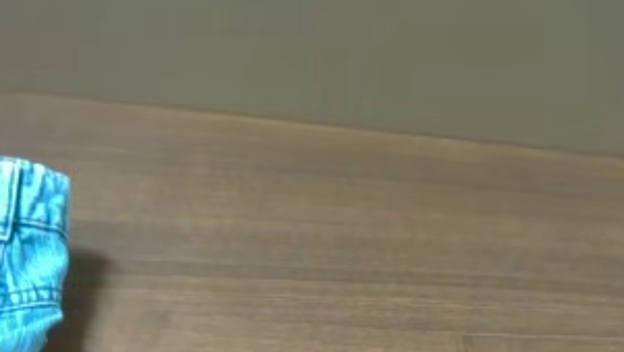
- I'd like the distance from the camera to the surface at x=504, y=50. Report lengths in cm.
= 57.5
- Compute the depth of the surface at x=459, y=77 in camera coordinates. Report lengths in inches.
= 23.3
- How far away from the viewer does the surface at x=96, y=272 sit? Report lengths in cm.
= 41.1
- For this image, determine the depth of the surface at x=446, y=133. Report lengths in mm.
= 618
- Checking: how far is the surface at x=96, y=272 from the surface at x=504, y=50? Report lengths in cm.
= 37.4
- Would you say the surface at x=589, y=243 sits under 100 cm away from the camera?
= yes
